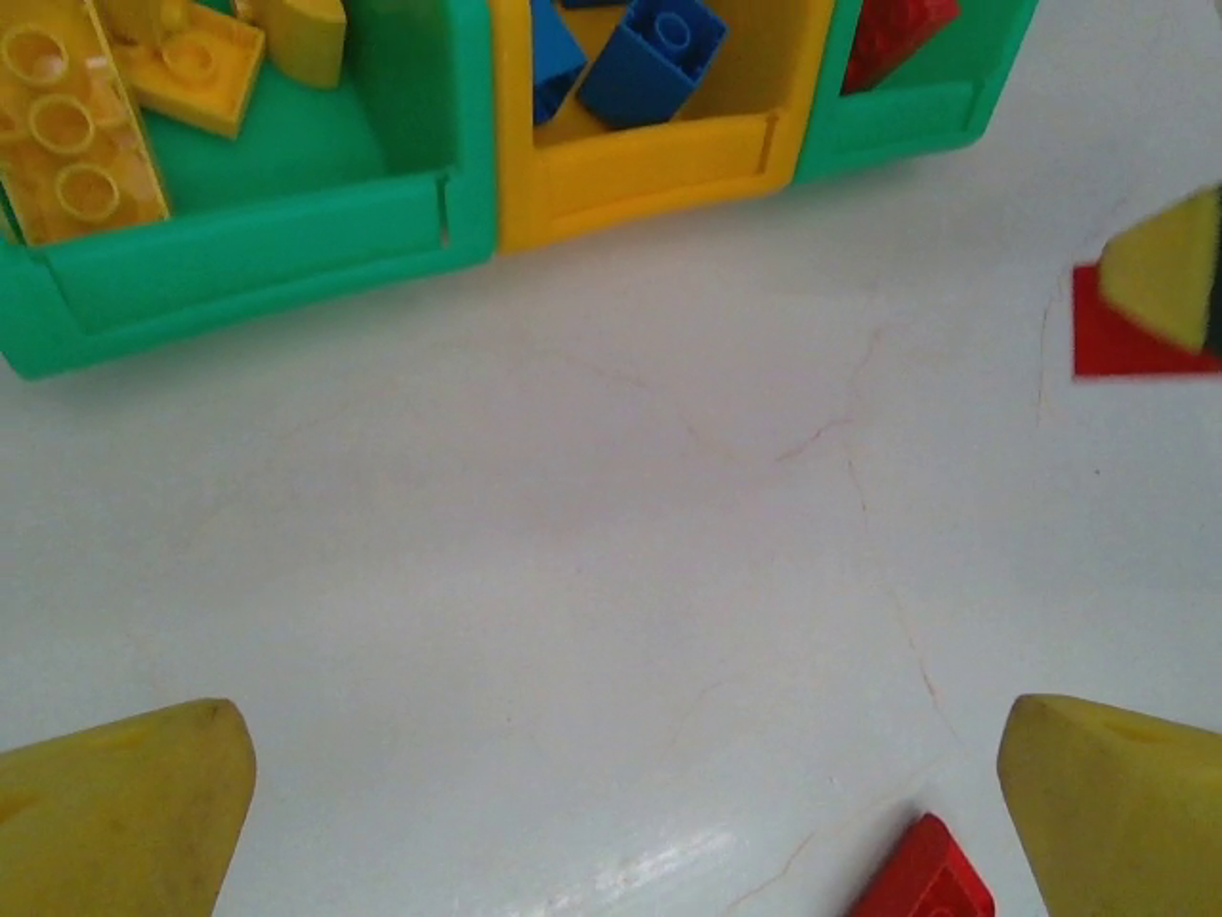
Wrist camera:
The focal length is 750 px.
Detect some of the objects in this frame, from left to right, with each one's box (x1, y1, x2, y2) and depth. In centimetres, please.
- green plastic bin: [0, 0, 496, 378]; 23.6 cm
- yellow toy brick: [0, 0, 168, 245]; 18.1 cm
- yellow toy brick: [116, 4, 265, 139]; 20.6 cm
- yellow toy brick: [233, 0, 348, 90]; 21.3 cm
- yellow plastic bin: [489, 0, 834, 250]; 24.9 cm
- blue toy brick: [531, 0, 586, 126]; 23.2 cm
- blue toy brick: [579, 0, 727, 128]; 24.4 cm
- green plastic bin: [794, 0, 1037, 181]; 30.1 cm
- yellow toy brick: [1100, 187, 1222, 353]; 17.3 cm

